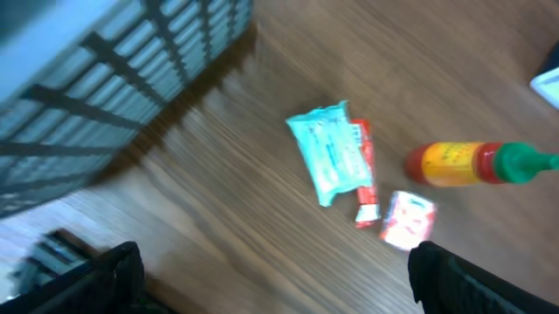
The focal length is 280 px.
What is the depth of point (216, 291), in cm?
36.8
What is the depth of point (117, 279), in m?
0.082
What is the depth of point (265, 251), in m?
0.380
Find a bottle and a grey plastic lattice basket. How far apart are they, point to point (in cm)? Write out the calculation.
Bottle: pixel (445, 164), depth ≈ 33.4 cm
Grey plastic lattice basket: pixel (101, 57), depth ≈ 15.2 cm
Difference in the image plane ≈ 29.9 cm
Depth difference = 33.4 − 15.2 = 18.2 cm
Straight-line distance = √(difference in the image plane² + depth difference²) = √(29.9² + 18.2²) = 35.0 cm
